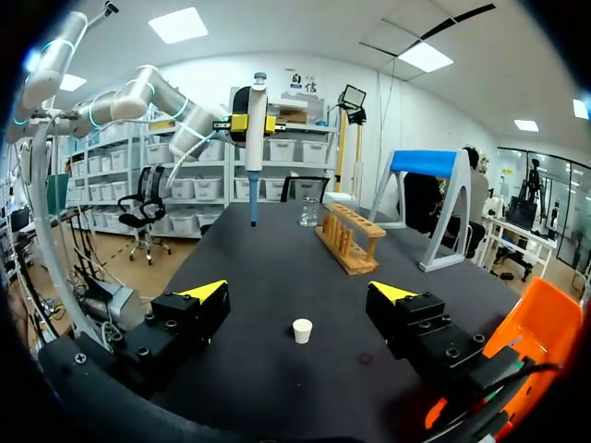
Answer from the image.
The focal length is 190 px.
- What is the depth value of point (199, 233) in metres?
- 2.07 m.
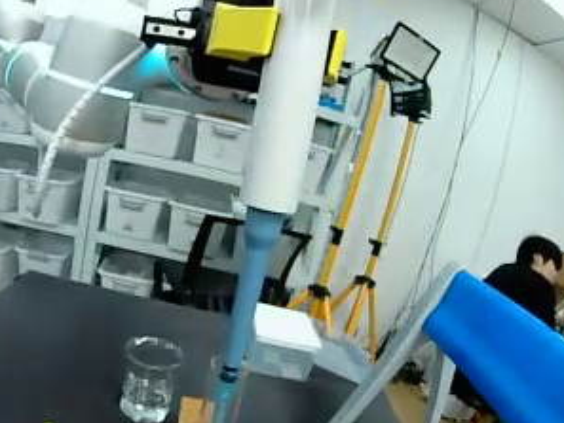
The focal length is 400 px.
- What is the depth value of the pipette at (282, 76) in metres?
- 0.15 m.
